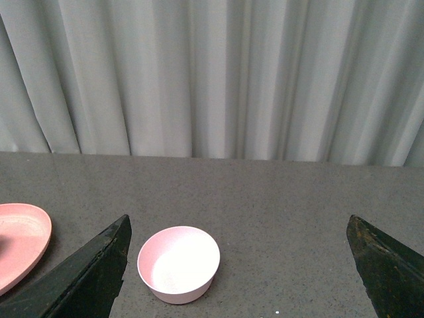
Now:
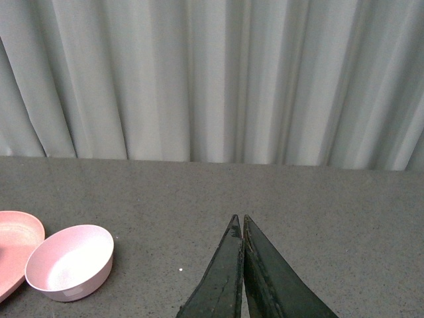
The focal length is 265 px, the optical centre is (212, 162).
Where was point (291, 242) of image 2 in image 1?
[290, 234]
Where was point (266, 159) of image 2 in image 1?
[266, 155]
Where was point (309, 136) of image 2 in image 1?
[308, 133]
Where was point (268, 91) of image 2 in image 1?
[268, 88]
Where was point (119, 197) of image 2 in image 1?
[123, 191]
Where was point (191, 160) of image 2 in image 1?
[192, 156]
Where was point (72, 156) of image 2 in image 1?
[76, 151]
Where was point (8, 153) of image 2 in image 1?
[14, 149]
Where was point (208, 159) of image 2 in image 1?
[209, 155]
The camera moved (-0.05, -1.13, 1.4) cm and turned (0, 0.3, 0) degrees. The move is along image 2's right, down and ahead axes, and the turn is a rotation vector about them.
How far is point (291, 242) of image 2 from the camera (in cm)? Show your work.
In image 1: (290, 234)
Lens distortion: small
Without the rotation = (290, 234) rotated by (0, -0.3, 0) degrees = (288, 234)
Parallax in y = 234 - 242 = -8 px, too small to triangulate
Estimated depth ≈ 47.7 cm
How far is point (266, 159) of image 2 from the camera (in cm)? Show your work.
In image 1: (266, 155)
Lens distortion: small
Without the rotation = (266, 155) rotated by (0, -0.3, 0) degrees = (265, 155)
Parallax in y = 155 - 159 = -4 px, too small to triangulate
Estimated depth ≈ 72.8 cm
